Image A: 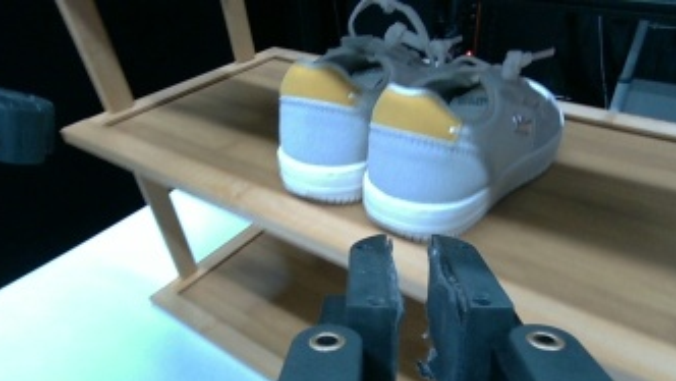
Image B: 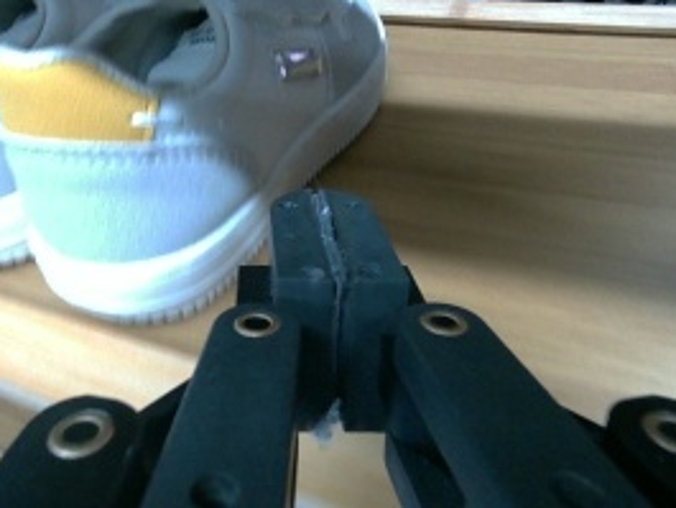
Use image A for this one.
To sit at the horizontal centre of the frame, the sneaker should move left.
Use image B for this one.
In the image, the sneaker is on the left.
